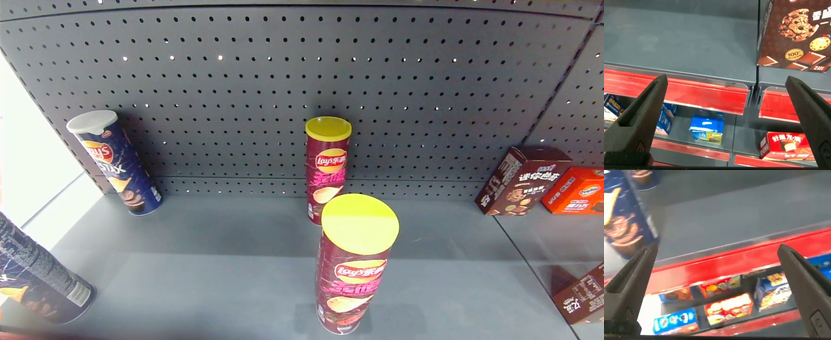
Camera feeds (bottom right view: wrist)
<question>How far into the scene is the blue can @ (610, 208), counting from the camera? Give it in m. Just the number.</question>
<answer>0.15</answer>
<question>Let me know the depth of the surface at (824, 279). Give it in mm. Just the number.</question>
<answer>90</answer>
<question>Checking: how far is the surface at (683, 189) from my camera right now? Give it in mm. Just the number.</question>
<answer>318</answer>
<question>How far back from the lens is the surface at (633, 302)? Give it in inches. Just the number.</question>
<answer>3</answer>
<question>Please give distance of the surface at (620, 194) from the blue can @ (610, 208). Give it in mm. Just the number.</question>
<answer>18</answer>
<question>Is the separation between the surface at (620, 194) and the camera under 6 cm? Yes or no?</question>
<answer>No.</answer>
